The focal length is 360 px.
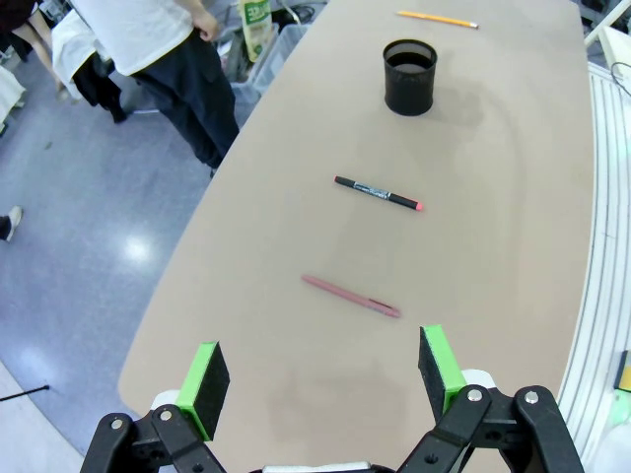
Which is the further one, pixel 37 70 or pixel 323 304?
pixel 37 70

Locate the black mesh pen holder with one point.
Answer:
[409, 75]

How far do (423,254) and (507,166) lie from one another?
20.1 cm

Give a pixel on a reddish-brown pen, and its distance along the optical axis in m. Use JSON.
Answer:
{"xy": [352, 297], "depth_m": 0.464}

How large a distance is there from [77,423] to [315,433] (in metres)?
1.803

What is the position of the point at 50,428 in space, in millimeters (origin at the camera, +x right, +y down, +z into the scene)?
(-1548, 1076, 1447)

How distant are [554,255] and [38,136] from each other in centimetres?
344.2

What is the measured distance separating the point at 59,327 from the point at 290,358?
1.905 metres

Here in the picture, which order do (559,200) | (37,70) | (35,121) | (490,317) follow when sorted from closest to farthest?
(490,317), (559,200), (35,121), (37,70)

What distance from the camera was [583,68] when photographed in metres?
0.526

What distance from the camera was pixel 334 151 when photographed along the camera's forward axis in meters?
0.549

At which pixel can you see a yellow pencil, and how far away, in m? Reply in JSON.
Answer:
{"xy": [439, 18], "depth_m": 0.621}

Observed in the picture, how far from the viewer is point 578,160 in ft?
1.539

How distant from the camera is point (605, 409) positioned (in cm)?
44.0

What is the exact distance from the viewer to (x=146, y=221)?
1741 millimetres

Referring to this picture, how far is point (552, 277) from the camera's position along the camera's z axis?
16.61 inches

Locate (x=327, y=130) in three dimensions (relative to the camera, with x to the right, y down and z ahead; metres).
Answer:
(0.017, -0.183, 0.565)

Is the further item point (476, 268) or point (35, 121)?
point (35, 121)

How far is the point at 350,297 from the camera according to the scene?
46.5cm

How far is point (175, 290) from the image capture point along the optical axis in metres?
0.516
